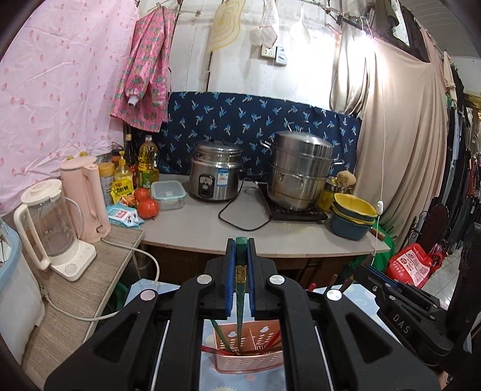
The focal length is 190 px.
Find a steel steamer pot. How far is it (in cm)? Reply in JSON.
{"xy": [301, 172], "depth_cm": 71.2}
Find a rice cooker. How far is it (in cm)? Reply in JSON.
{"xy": [214, 175], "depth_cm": 78.5}
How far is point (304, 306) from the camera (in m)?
0.061
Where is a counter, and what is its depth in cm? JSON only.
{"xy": [206, 225], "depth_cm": 68.6}
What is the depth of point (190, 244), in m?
0.571
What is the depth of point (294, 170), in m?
0.718
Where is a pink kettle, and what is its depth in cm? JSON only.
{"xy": [86, 198], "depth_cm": 37.9}
